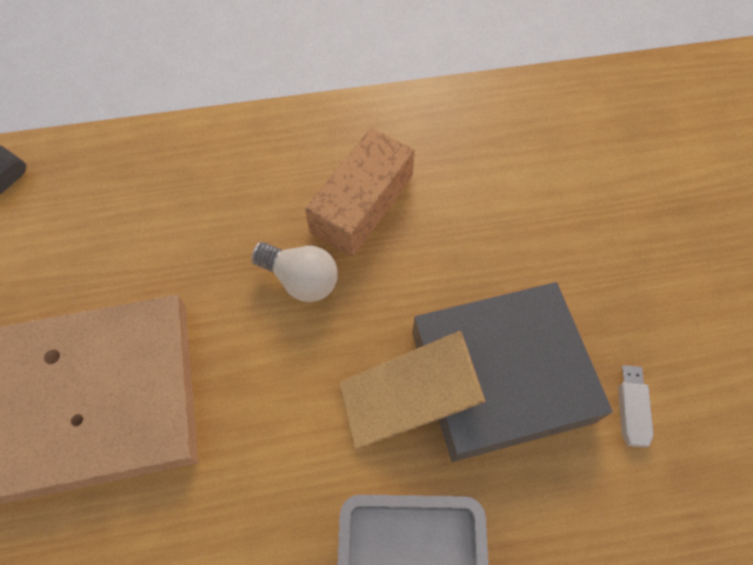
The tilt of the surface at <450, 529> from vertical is 90°.
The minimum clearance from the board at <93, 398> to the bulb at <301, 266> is 50 mm.
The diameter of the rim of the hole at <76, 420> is 7 mm.
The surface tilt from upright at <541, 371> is 90°.
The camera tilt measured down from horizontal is 65°.
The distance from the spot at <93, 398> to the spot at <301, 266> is 144 mm.
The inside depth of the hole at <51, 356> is 10 mm.
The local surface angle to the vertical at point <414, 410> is 61°.
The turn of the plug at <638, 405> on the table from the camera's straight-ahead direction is 5°.
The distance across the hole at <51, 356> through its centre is 10 mm.
